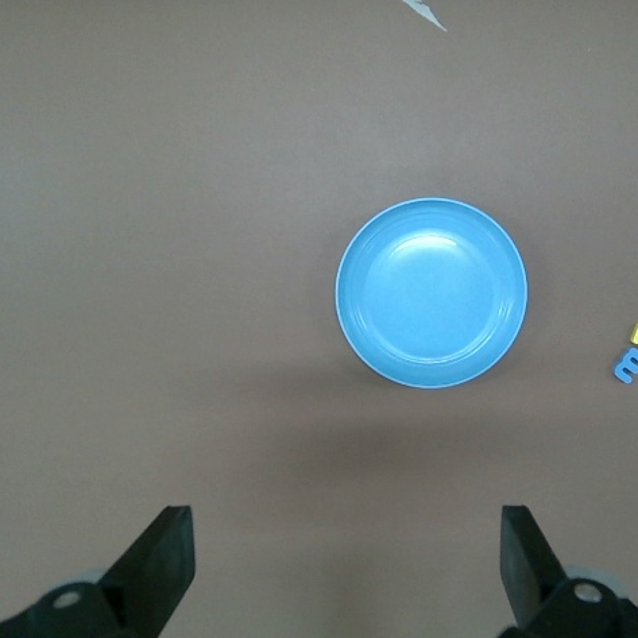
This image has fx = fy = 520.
Relative to my fingers, the blue plate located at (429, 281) is on my right.
Along where the gripper points, the separation between its tips and the blue plate is 39.9 centimeters.
In my own camera frame, to point at the blue plate I have to go up.
